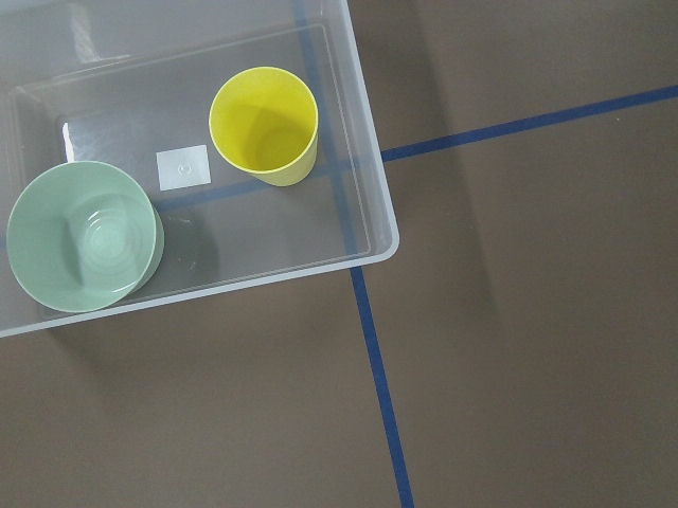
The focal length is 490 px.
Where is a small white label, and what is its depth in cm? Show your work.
Pixel: (182, 166)
Edges: (158, 171), (208, 164)
Apparent span = √((208 − 158)² + (171 − 164)²) = 50 px
Actual span ≈ 4.4 cm
Distance = focal length × actual span ÷ apparent span = 490 × 4.4 ÷ 50 = 43.1 cm
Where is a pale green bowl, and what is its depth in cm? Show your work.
Pixel: (86, 237)
Edges: (45, 173), (117, 300)
Apparent span = √((117 − 45)² + (300 − 173)²) = 146 px
Actual span ≈ 11.5 cm
Distance = focal length × actual span ÷ apparent span = 490 × 11.5 ÷ 146 = 38.6 cm
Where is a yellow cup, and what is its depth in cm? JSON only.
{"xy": [265, 110], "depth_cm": 39.4}
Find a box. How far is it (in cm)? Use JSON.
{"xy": [109, 82], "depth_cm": 43.7}
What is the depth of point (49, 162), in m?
0.434
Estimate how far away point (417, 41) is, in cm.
42.7
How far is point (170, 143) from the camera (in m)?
0.430
